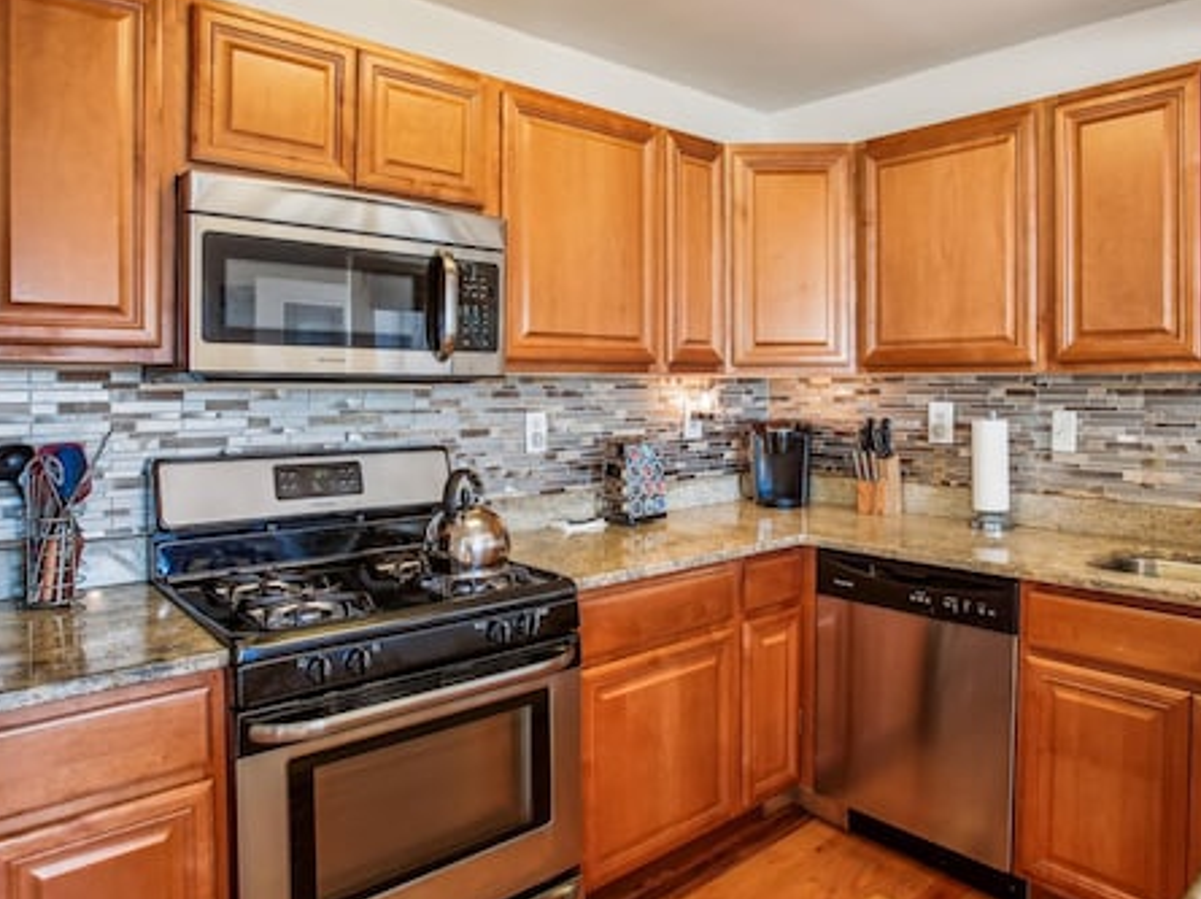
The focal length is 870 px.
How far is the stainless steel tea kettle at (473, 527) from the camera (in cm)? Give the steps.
Opposite edges: (467, 468), (467, 575)
Physical size ≈ 25.4 cm
Size in the image = 575 − 468 = 107 px
Distance from the camera = focal length × physical size ÷ size in the image = 870 × 25.4 ÷ 107 = 206.5 cm
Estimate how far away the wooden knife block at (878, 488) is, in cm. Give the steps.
Opposite edges: (879, 458), (879, 515)
Physical size ≈ 19.9 cm
Size in the image = 515 − 458 = 57 px
Distance from the camera = focal length × physical size ÷ size in the image = 870 × 19.9 ÷ 57 = 303.7 cm
